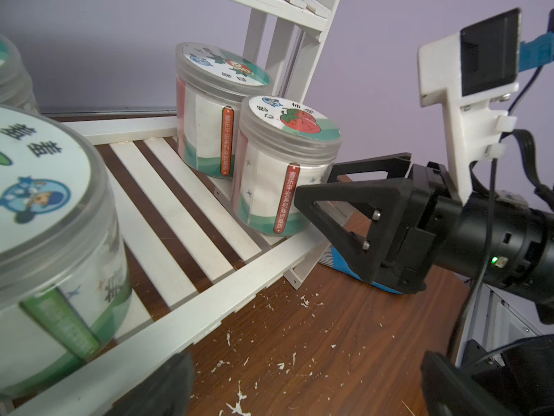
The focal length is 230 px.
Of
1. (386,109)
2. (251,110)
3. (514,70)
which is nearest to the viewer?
(514,70)

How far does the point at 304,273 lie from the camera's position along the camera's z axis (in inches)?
12.63

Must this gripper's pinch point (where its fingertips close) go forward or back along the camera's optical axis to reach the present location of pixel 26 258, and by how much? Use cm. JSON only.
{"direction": "back", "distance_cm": 1.8}

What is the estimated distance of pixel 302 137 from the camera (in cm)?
16.5

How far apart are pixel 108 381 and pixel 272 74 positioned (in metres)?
0.259

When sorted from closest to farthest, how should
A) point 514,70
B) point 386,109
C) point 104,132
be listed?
1. point 514,70
2. point 104,132
3. point 386,109

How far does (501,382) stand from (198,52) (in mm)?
514

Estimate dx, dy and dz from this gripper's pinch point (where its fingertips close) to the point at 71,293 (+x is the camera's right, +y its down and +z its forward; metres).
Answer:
(-0.085, -0.028, 0.001)

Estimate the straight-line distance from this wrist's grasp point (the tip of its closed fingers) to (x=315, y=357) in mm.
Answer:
232

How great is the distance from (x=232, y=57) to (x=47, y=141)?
6.98 inches

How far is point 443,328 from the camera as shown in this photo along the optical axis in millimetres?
383

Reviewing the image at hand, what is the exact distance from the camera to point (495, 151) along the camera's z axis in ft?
0.424

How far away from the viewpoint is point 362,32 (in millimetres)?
568

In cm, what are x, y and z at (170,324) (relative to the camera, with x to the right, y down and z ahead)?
(-6.0, 6.3, 13.6)

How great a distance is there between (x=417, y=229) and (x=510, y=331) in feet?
1.784

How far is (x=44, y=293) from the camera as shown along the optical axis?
8.2 centimetres

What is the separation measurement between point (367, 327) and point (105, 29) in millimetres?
634

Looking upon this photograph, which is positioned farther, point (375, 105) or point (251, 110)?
point (375, 105)

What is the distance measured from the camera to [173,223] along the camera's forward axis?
0.198m

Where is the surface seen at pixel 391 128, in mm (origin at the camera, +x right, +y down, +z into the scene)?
(287, -183, 568)

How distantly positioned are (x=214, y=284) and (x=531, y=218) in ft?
0.709

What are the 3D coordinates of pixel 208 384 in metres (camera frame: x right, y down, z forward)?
(-0.069, 0.170, 0.236)

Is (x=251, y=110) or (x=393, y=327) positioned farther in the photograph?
(x=393, y=327)

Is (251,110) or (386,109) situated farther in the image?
(386,109)

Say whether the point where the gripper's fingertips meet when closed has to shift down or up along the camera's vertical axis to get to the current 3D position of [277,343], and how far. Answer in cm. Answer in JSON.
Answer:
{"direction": "down", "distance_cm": 10.1}

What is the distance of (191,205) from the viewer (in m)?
0.233

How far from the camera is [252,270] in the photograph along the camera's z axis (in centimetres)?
17.7
